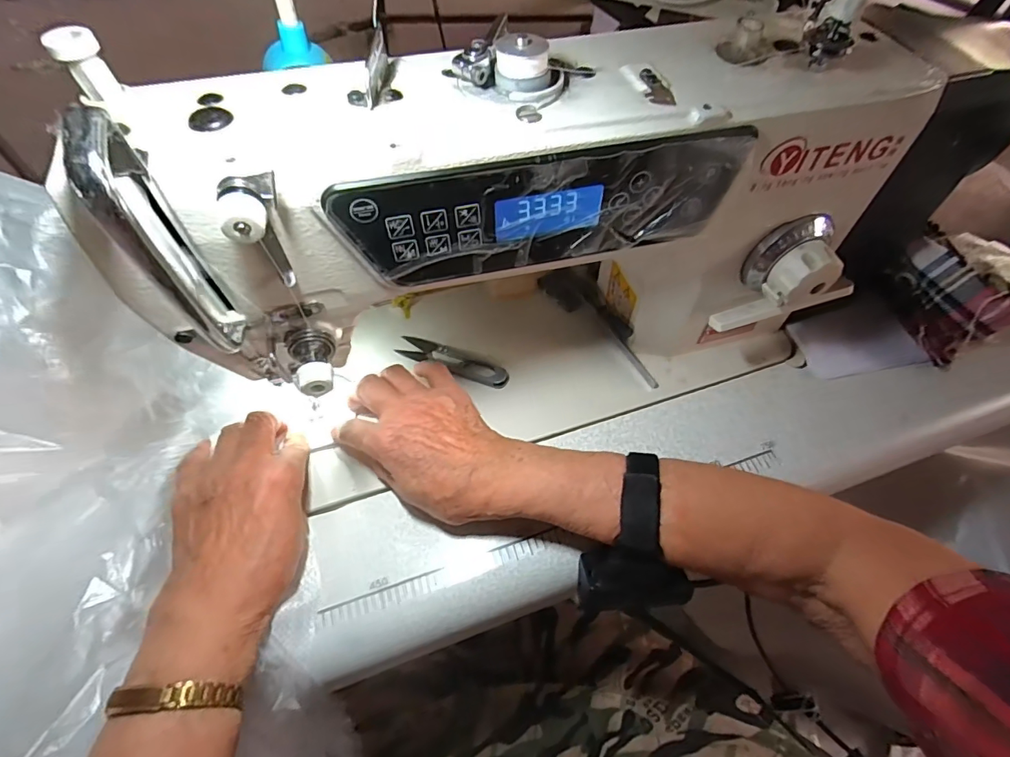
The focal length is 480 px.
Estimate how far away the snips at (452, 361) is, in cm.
40.7
